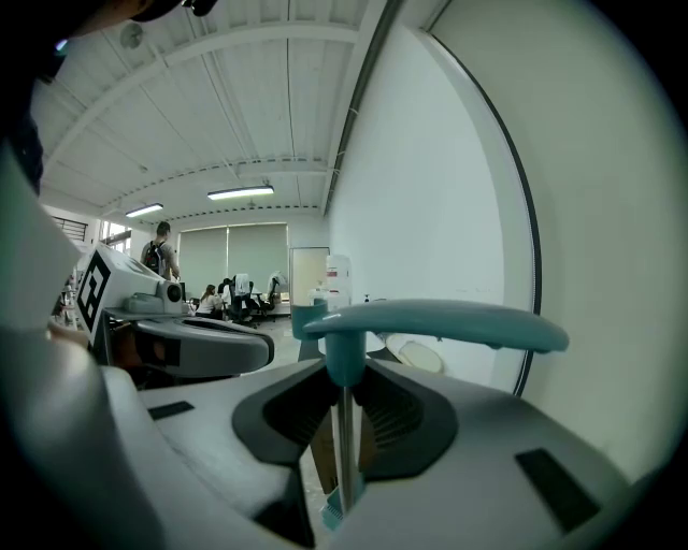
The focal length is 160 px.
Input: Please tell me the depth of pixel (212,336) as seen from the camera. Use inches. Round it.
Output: About 3 inches.
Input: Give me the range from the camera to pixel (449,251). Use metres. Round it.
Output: 0.46 metres, roughly.
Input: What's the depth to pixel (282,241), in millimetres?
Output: I'd say 4090 millimetres.
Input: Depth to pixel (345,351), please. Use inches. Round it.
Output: I'd say 3 inches.
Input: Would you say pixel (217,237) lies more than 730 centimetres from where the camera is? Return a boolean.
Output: false
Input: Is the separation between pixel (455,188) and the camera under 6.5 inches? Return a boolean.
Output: false
